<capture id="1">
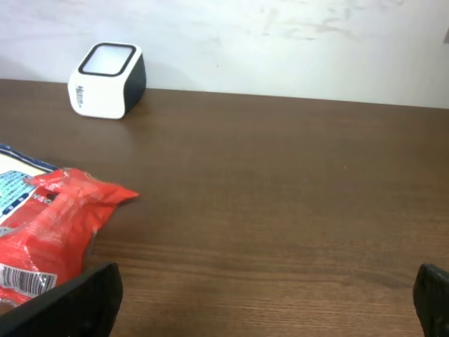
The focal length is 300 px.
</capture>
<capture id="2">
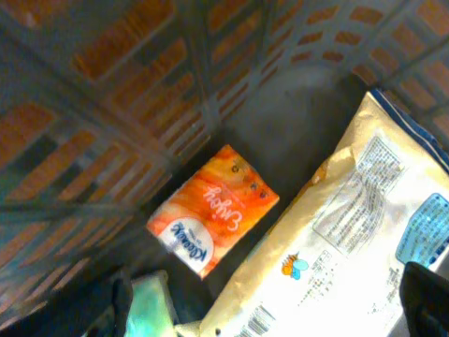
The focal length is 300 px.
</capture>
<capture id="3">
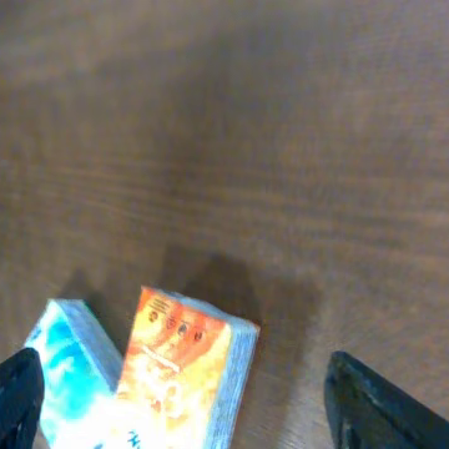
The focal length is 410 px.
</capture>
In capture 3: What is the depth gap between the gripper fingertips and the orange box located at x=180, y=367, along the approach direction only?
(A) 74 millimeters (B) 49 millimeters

(B) 49 millimeters

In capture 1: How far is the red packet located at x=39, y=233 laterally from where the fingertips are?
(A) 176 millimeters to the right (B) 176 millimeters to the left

(B) 176 millimeters to the left

